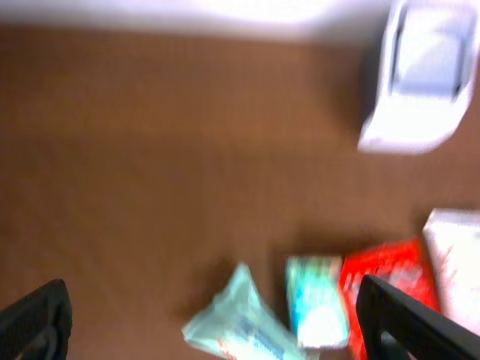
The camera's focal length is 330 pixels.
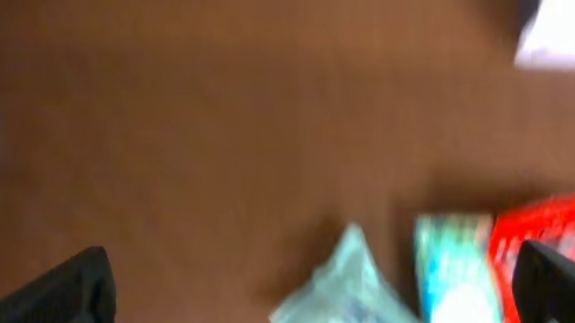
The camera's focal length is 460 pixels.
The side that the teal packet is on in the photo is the right.
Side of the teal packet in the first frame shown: right.
